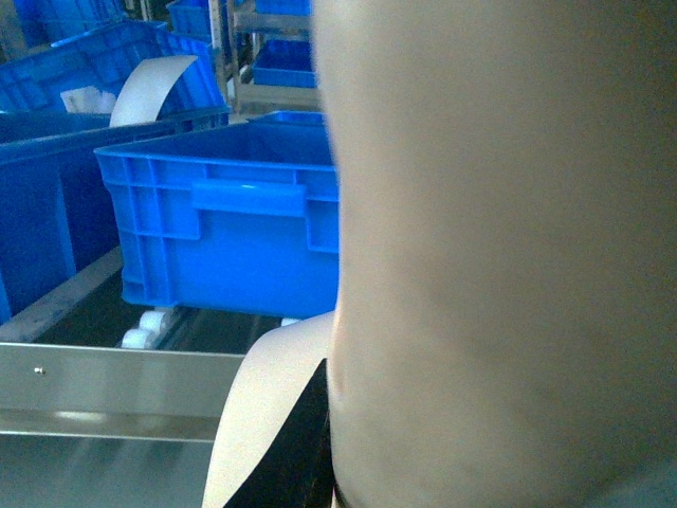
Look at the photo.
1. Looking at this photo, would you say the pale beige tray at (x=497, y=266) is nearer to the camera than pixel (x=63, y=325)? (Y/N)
Y
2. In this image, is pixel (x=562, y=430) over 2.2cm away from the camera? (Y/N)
Y
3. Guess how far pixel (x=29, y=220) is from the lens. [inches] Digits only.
15.7
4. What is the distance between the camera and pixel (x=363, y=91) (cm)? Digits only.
4.9
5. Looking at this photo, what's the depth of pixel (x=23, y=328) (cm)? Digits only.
37.5
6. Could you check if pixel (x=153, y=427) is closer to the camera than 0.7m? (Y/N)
Y
